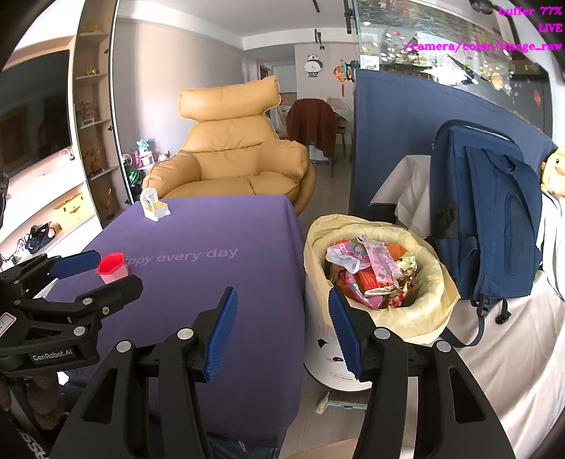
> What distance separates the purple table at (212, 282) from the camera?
34.1 centimetres
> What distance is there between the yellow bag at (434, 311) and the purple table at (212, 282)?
33.9 centimetres
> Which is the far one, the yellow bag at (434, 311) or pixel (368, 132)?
pixel (368, 132)
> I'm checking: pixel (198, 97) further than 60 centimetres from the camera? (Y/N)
Y
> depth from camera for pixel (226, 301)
10.2 centimetres
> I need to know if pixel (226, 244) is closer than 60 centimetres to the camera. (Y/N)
Y
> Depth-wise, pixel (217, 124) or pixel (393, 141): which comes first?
pixel (393, 141)
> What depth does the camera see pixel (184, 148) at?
112.1 centimetres
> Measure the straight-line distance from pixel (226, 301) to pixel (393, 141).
69.4 centimetres
